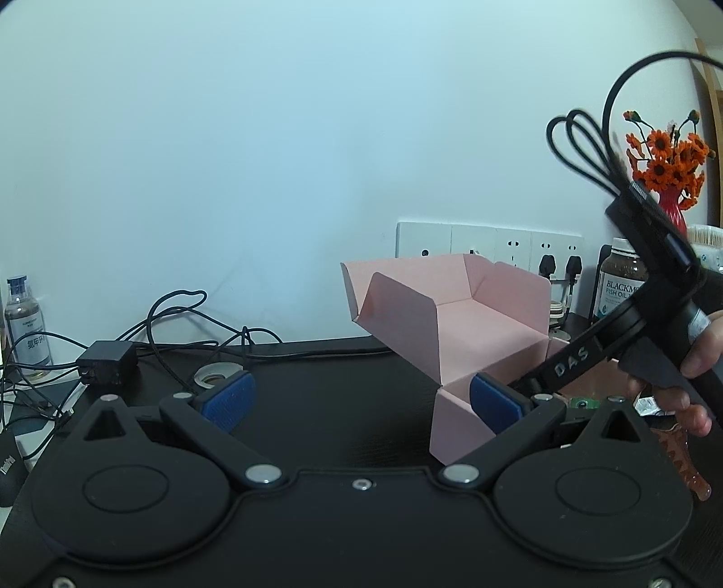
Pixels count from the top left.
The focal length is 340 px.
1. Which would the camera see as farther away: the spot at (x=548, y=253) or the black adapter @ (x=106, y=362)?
the spot at (x=548, y=253)
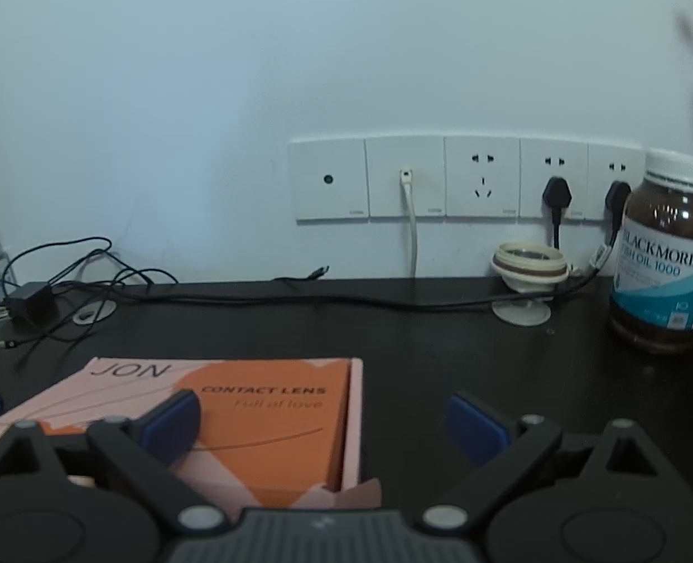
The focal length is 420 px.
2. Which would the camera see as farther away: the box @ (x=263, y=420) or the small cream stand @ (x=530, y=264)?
the small cream stand
